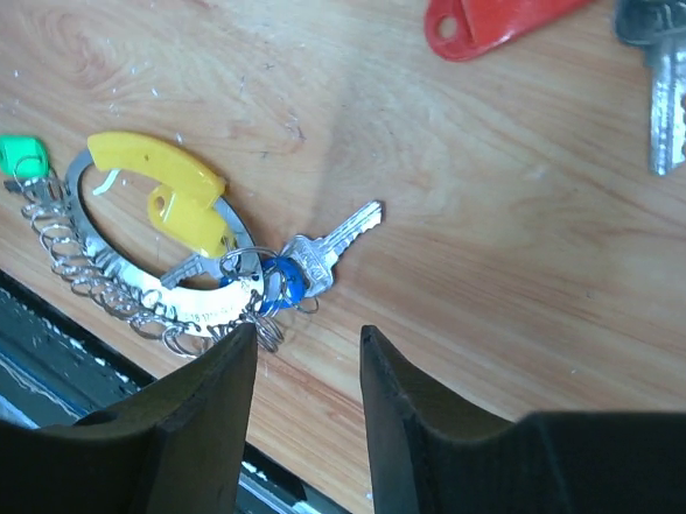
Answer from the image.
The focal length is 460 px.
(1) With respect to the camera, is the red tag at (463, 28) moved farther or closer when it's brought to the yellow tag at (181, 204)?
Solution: farther
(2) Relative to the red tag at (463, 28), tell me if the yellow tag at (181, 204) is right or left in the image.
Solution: left
